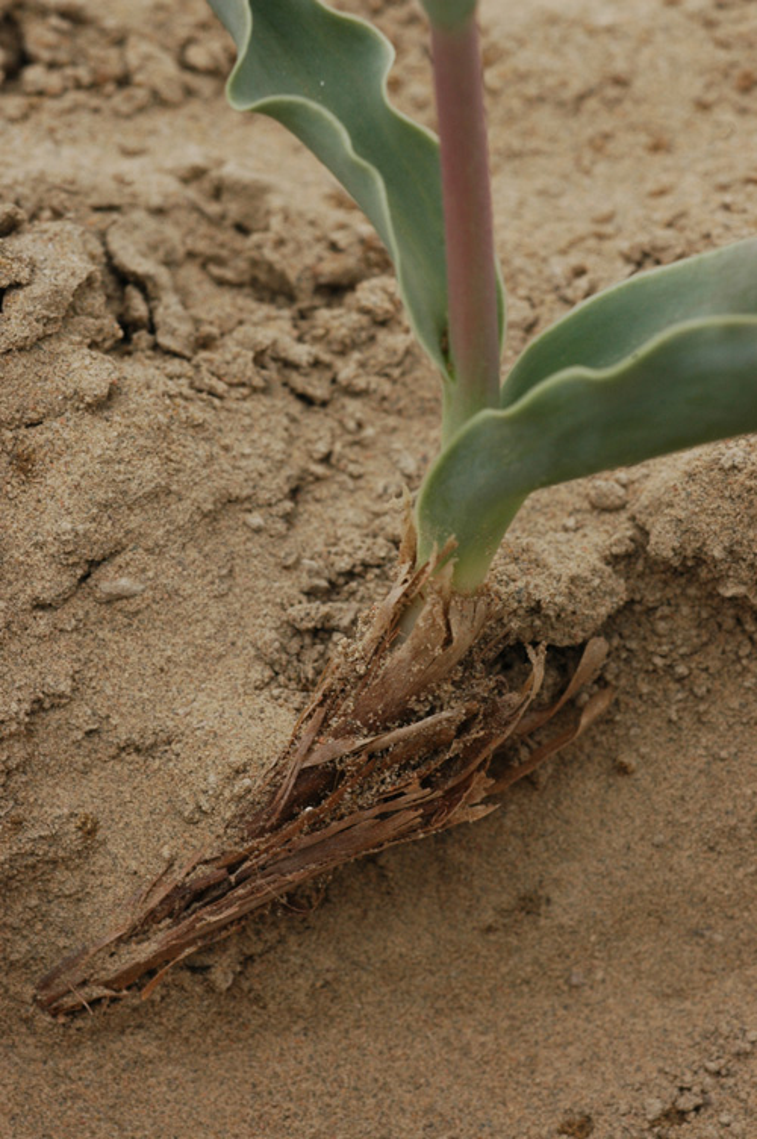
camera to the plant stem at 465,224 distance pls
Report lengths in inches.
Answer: Approx. 9.1 inches.
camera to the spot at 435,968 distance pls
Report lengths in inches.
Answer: Approx. 11.0 inches.
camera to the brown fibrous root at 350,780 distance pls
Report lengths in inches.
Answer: Approx. 10.2 inches.
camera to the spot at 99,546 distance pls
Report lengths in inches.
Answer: Approx. 10.9 inches.
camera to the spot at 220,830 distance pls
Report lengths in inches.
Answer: Approx. 10.4 inches.
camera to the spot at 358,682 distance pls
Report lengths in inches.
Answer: Approx. 10.4 inches.
